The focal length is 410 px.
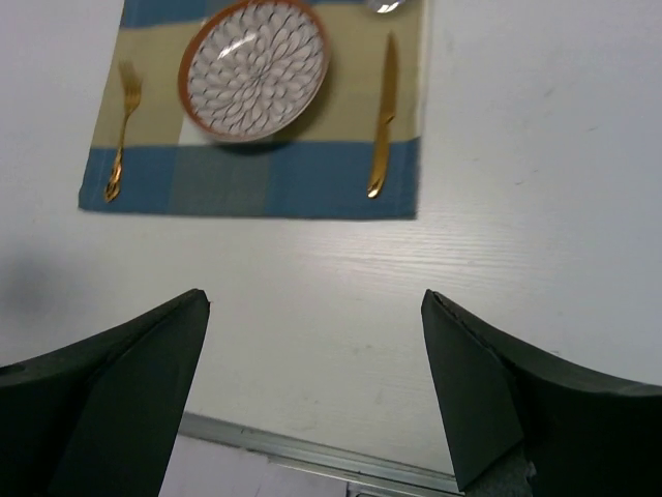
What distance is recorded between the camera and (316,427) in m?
0.430

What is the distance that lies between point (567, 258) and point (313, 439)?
319mm

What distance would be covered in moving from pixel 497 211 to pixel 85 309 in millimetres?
530

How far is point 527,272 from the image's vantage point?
1.333 feet

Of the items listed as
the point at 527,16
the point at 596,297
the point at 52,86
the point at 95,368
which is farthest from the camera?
the point at 52,86

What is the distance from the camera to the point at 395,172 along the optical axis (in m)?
0.462

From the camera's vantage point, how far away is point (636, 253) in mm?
385

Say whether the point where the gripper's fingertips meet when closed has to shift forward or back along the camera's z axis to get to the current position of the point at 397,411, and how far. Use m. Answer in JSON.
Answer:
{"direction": "forward", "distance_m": 0.263}

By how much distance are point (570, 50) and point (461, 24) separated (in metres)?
0.125

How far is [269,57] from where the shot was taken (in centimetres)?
53.9

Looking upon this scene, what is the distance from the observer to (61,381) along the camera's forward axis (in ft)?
0.228

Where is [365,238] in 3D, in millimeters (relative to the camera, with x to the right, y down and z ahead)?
(39, -18, 457)

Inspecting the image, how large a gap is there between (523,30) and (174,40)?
474 mm

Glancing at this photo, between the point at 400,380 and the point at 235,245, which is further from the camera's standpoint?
the point at 235,245

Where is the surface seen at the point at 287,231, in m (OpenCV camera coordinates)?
(-0.053, -0.028, 0.483)

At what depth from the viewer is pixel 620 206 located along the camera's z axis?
397 millimetres

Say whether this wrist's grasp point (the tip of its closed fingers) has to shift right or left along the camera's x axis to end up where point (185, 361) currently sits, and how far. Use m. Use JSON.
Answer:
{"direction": "left", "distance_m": 0.040}

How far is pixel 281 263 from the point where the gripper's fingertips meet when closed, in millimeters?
332

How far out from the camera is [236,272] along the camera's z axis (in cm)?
49.0

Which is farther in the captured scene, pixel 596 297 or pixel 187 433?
pixel 187 433

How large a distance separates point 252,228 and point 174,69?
0.280 meters

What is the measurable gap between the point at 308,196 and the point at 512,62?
27.7cm

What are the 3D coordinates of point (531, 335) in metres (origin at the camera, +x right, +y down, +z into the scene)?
(0.196, 0.079, 0.394)

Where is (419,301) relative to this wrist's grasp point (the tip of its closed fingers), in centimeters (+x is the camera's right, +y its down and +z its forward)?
(9.9, 3.3, 27.9)

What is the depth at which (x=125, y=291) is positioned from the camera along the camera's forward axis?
1.728 feet

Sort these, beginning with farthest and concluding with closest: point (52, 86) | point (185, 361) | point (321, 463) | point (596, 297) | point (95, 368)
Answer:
point (52, 86) → point (321, 463) → point (596, 297) → point (185, 361) → point (95, 368)
